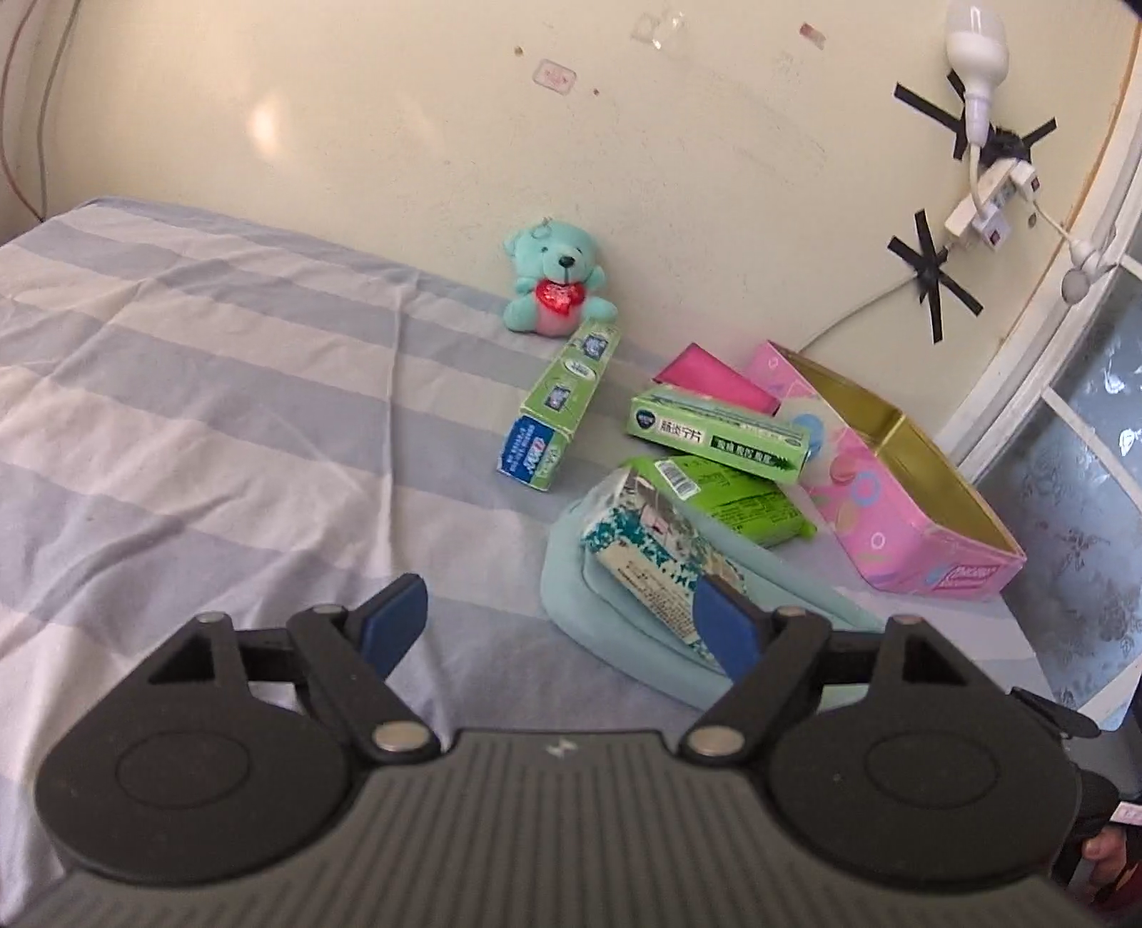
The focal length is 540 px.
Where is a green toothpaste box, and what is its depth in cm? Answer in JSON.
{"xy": [553, 410], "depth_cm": 27.0}
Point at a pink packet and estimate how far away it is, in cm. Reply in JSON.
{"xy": [696, 368], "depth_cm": 44.7}
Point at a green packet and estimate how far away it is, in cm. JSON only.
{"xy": [751, 504], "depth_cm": 31.9}
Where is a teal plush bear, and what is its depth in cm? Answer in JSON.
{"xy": [553, 255], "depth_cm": 41.6}
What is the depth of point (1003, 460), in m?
0.63
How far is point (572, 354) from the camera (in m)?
0.34
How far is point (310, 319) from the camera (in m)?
0.32
